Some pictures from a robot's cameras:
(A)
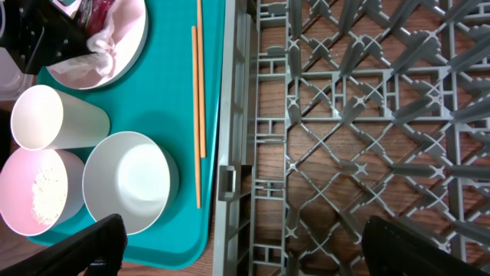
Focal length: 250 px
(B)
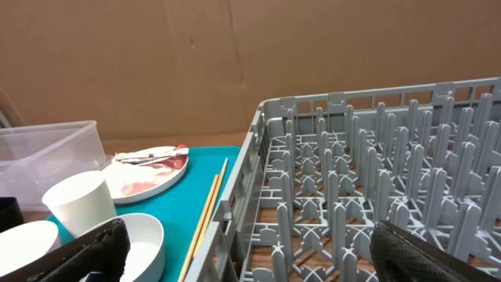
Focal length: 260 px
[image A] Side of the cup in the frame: left.
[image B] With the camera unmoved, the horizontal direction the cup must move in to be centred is right.
